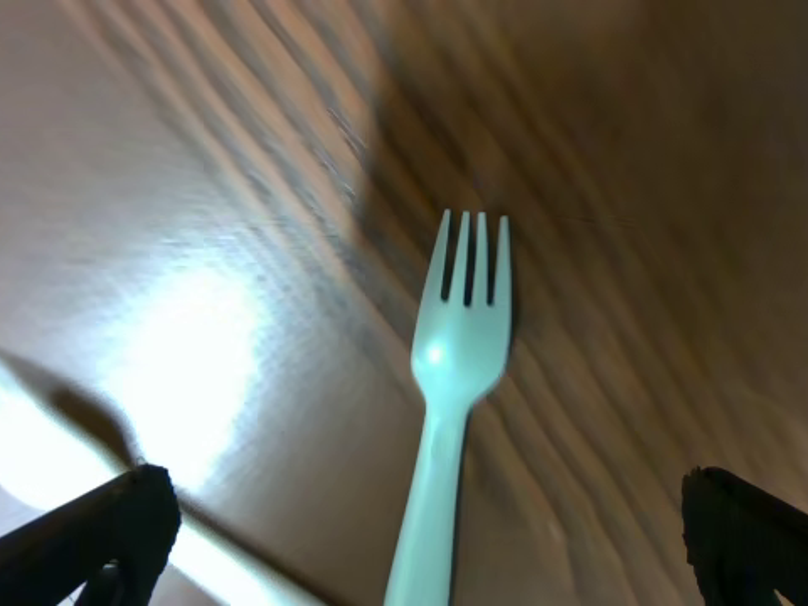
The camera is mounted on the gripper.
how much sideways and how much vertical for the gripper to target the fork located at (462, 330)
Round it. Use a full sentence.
Aiming the tool tip at the fork located at (462, 330) without moving forward requires 1 cm right and 0 cm up.
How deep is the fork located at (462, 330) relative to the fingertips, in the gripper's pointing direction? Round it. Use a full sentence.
The axial distance from the jaws to the fork located at (462, 330) is 6 cm.
